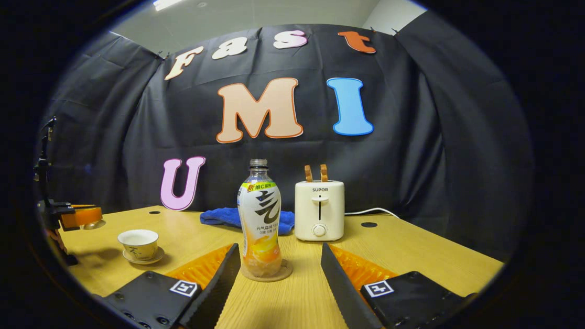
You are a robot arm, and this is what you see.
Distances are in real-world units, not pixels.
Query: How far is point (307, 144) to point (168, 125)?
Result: About 0.836 m.
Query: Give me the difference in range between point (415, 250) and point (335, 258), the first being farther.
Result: About 0.142 m.
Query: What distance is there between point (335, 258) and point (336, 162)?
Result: About 0.552 m.
